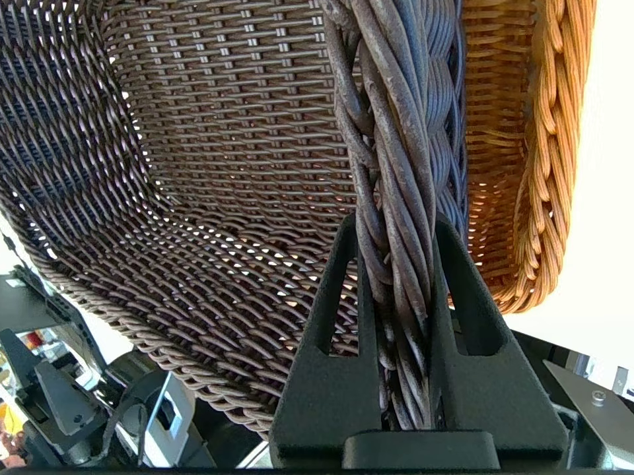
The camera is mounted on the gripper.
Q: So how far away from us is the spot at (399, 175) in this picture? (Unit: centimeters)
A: About 9.5 centimeters from the camera.
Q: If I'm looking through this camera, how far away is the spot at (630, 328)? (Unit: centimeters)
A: 26.3 centimeters, roughly.
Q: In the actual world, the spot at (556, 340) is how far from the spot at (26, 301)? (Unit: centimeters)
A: It's about 134.0 centimeters.
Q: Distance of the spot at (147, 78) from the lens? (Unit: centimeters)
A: Estimated at 28.0 centimeters.
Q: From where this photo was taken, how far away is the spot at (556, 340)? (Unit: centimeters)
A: About 30.2 centimeters from the camera.
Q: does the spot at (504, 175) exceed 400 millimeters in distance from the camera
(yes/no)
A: No.
